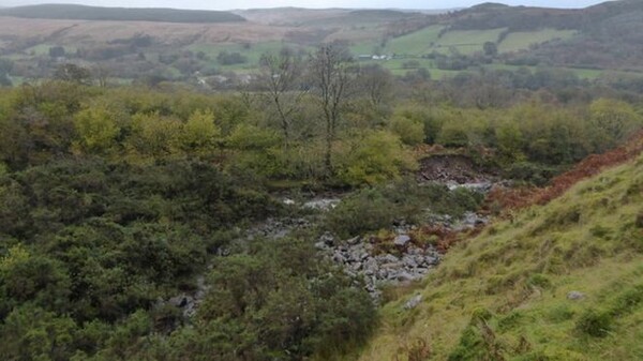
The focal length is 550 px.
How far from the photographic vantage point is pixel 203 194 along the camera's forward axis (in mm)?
26234

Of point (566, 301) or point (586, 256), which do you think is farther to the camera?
point (586, 256)

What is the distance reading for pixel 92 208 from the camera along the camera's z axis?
76.9 ft

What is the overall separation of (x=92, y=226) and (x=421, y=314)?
14.6m

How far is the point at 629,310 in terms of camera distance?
786cm

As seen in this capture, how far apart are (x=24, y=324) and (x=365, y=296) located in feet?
30.4

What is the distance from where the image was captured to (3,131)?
3161 centimetres

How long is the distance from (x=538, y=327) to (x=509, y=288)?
136 inches

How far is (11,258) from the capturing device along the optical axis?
1767 cm

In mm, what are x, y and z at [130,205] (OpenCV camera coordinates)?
(-8384, 1080, 23969)

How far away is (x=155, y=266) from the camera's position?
1988 centimetres

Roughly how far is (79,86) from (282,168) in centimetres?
1742

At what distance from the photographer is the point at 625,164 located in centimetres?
1548

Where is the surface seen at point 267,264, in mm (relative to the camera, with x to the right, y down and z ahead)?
(-1542, 2382, 15586)

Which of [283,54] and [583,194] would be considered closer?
[583,194]

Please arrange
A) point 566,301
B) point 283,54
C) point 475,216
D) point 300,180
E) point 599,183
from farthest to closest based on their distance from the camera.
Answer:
point 283,54, point 300,180, point 475,216, point 599,183, point 566,301

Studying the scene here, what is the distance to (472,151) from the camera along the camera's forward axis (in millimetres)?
43344

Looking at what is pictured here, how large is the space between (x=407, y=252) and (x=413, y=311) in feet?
21.2

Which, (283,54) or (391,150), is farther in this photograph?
(283,54)

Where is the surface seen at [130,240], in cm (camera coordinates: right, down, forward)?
(-695, 218, 1986)

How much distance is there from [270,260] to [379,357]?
6.33 meters

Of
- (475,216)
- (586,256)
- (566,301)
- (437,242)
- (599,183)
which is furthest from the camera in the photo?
(475,216)

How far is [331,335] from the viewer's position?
12.3 meters
